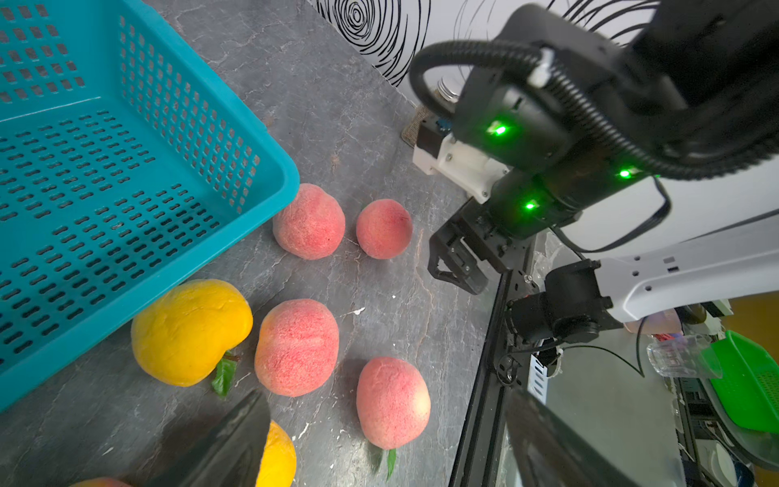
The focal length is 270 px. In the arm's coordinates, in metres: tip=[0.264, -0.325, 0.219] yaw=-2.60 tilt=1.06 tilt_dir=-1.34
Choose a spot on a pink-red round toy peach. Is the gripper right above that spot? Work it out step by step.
Pink-red round toy peach: pixel (393, 398)
Going straight down, the gripper lands at: (280, 406)
Offset right in the image ≈ 0.087 m
Offset up in the image ≈ 0.006 m
Image right, in the arm's axes = (cos(yaw), sin(yaw)) = (cos(-2.60), sin(-2.60)) = (-0.857, -0.516)
Image up, in the arm's axes = (-sin(yaw), cos(yaw)) = (0.516, -0.857)
Move = offset right × image right + offset up × image up = 0.087 × (-0.857, -0.516) + 0.006 × (0.516, -0.857) = (-0.071, -0.050) m
New position = tip + move = (0.264, -0.325) + (-0.071, -0.050) = (0.193, -0.375) m
Length of the move = √((-0.071)² + (-0.050)²) = 0.087 m
Lined up (within 0.02 m)? 0.087 ≥ 0.02, so no
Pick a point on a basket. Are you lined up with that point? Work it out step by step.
Basket: pixel (144, 169)
Going straight down, the gripper lands at: (280, 406)
Offset right in the image ≈ -0.171 m
Offset up in the image ≈ 0.197 m
Image right, in the arm's axes = (cos(yaw), sin(yaw)) = (cos(-2.60), sin(-2.60)) = (-0.857, -0.516)
Image up, in the arm's axes = (-sin(yaw), cos(yaw)) = (0.516, -0.857)
Move = offset right × image right + offset up × image up = -0.171 × (-0.857, -0.516) + 0.197 × (0.516, -0.857) = (0.248, -0.081) m
New position = tip + move = (0.264, -0.325) + (0.248, -0.081) = (0.512, -0.406) m
Length of the move = √(0.248² + (-0.081)²) = 0.261 m
Lined up (within 0.02 m)? 0.261 ≥ 0.02, so no
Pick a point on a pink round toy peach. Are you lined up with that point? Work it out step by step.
Pink round toy peach: pixel (385, 227)
Going straight down, the gripper lands at: (280, 406)
Offset right in the image ≈ 0.078 m
Offset up in the image ≈ 0.174 m
Image right, in the arm's axes = (cos(yaw), sin(yaw)) = (cos(-2.60), sin(-2.60)) = (-0.857, -0.516)
Image up, in the arm's axes = (-sin(yaw), cos(yaw)) = (0.516, -0.857)
Move = offset right × image right + offset up × image up = 0.078 × (-0.857, -0.516) + 0.174 × (0.516, -0.857) = (0.023, -0.189) m
New position = tip + move = (0.264, -0.325) + (0.023, -0.189) = (0.287, -0.514) m
Length of the move = √(0.023² + (-0.189)²) = 0.190 m
Lined up (within 0.02 m)? 0.190 ≥ 0.02, so no
